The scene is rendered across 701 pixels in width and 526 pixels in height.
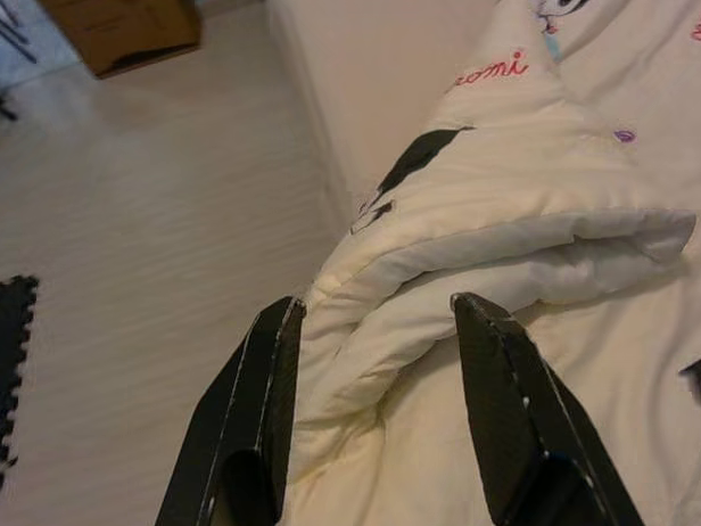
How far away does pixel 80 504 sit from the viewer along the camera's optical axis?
881 millimetres

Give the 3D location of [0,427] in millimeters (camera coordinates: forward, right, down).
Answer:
(1028, -767, 361)

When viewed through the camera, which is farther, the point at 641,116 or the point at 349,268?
the point at 641,116

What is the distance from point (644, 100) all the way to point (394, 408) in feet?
1.595

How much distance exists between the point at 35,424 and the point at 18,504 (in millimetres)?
159

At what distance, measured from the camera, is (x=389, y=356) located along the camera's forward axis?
379mm

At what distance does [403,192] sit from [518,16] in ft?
1.101

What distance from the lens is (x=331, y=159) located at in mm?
670

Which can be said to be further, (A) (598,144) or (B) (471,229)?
(A) (598,144)

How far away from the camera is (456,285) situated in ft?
1.259

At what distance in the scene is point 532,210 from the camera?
1.207ft

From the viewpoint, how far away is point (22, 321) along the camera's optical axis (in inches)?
47.20

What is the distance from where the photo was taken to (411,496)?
1.214 feet

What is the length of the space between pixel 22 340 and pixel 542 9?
131.4 centimetres

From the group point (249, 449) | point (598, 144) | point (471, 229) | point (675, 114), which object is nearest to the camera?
point (249, 449)

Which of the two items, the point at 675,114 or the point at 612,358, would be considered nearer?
the point at 612,358

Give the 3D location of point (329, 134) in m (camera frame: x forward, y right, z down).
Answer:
(0.682, -0.031, -0.185)

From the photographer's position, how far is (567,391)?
7.6cm

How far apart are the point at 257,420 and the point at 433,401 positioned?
34.9 cm

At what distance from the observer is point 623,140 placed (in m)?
0.543

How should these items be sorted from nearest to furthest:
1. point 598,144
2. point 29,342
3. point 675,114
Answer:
point 598,144, point 675,114, point 29,342

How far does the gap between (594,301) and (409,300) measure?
0.174 metres

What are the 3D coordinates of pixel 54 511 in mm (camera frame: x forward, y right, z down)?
(884, -559, 469)
